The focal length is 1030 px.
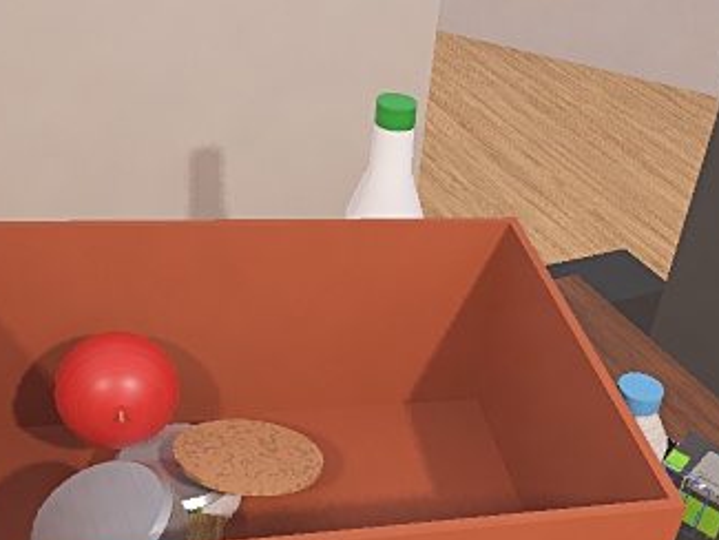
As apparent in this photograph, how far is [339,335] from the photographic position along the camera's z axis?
776 mm

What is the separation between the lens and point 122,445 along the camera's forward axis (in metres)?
0.684

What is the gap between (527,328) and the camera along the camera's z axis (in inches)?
28.17

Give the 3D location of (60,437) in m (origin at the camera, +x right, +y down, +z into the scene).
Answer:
(-0.215, 0.123, 0.763)

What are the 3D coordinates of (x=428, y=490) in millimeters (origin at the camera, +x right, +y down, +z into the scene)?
(50, 162, 741)

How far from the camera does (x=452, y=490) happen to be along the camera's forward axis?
2.438 ft

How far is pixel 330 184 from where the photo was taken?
125.2 cm

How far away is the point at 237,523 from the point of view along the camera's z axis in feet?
2.302

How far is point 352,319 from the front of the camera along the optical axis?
0.770 meters

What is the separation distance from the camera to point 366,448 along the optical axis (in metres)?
0.776

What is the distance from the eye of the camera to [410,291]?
766mm
